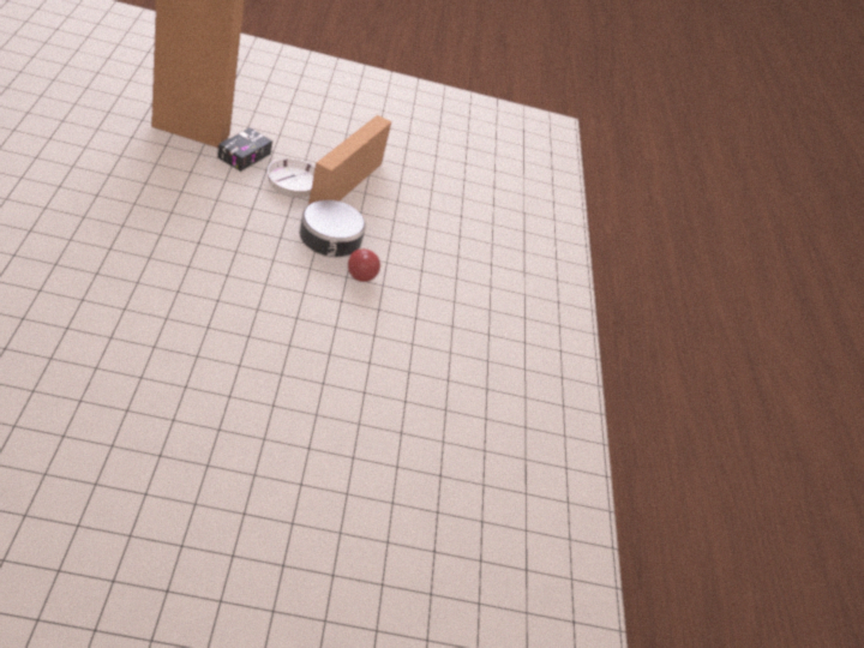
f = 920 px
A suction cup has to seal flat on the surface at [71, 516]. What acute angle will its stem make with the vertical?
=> Approx. 0°.
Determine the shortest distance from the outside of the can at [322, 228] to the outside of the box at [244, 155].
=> Approx. 0.133 metres.
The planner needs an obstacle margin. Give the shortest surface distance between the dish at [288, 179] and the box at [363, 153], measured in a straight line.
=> Approx. 0.007 metres.
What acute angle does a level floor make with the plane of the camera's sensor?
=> Approx. 48°.
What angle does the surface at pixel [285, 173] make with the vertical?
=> Approx. 88°.
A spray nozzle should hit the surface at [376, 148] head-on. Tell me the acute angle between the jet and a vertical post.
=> Approx. 90°.
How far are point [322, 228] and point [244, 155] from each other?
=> Approx. 0.187 metres.
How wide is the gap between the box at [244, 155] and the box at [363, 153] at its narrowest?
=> Approx. 0.107 metres.
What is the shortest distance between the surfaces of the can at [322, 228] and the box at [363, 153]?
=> Approx. 0.005 metres.
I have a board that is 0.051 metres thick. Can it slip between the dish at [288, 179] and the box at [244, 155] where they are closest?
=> No.
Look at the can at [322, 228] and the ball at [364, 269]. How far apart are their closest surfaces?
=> Approx. 0.019 metres.
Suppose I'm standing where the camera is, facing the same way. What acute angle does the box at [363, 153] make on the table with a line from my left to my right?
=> Approx. 64°.
